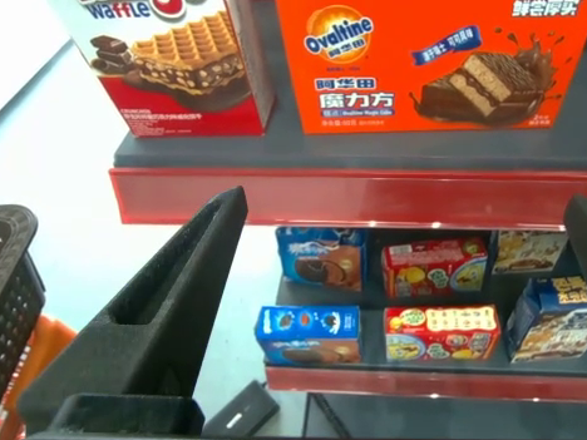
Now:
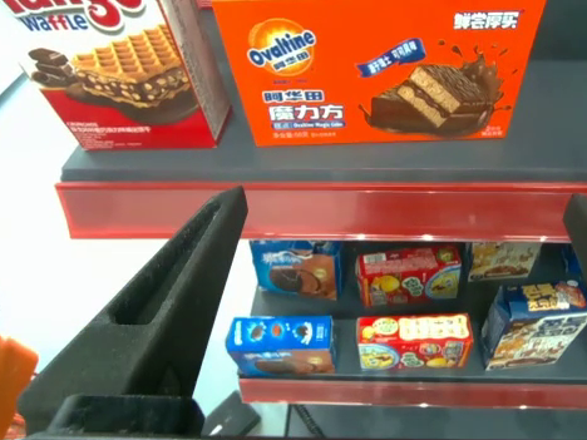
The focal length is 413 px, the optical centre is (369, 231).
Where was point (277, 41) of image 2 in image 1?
[335, 28]
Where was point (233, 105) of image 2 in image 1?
[279, 95]
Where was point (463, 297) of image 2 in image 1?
[487, 290]
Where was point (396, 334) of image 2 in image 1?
[424, 324]
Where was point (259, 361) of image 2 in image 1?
[286, 350]
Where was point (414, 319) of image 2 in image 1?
[441, 310]
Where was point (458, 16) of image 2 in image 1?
[517, 3]
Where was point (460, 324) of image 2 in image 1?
[488, 315]
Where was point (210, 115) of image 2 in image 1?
[259, 103]
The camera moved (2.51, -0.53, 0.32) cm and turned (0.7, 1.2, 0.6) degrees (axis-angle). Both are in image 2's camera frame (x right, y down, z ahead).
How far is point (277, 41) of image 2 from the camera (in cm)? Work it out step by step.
In image 1: (335, 28)
Lens distortion: small
Without the rotation = (335, 28) rotated by (-0.7, -1.2, -0.6) degrees = (324, 34)
Parallax in x = 324 − 277 = 47 px
Pixels from centre = 324 − 369 = -45 px
Depth = (focal length × move right − pixels from centre × move ahead) ÷ parallax = (413 × 2.51 − (-45) × 0.32) ÷ 47 = (1036.63 − (-14.4)) ÷ 47 = 1051.03 ÷ 47 = 22.4 cm
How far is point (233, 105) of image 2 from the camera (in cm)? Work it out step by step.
In image 1: (279, 95)
Lens distortion: small
Without the rotation = (279, 95) rotated by (-0.7, -1.2, -0.6) degrees = (269, 101)
Parallax in x = 269 − 233 = 36 px
Pixels from centre = 269 − 369 = -100 px
Depth = (focal length × move right − pixels from centre × move ahead) ÷ parallax = (413 × 2.51 − (-100) × 0.32) ÷ 36 = (1036.63 − (-32)) ÷ 36 = 1068.63 ÷ 36 = 29.7 cm
